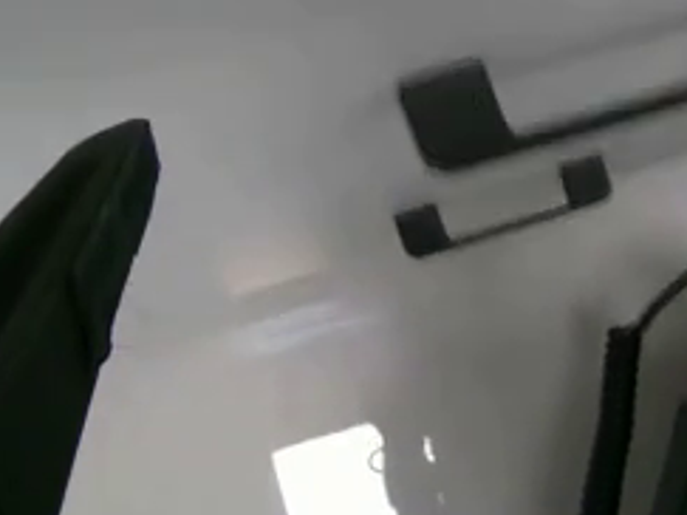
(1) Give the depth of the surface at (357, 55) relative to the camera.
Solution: 29.8 cm
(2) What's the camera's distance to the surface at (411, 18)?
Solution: 29.5 cm
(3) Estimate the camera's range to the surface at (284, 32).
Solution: 29.1 cm
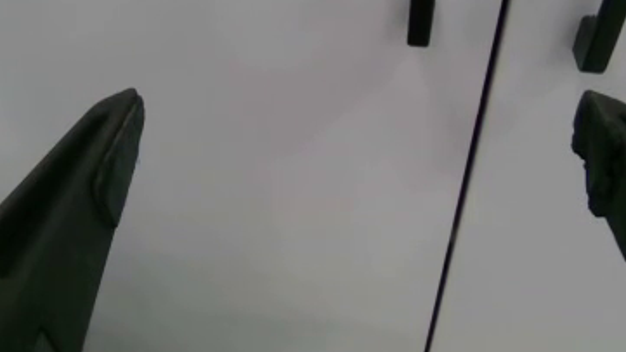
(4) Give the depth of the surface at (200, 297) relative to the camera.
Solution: 50.7 cm
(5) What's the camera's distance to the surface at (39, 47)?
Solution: 34.0 cm
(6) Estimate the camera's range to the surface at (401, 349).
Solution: 50.7 cm
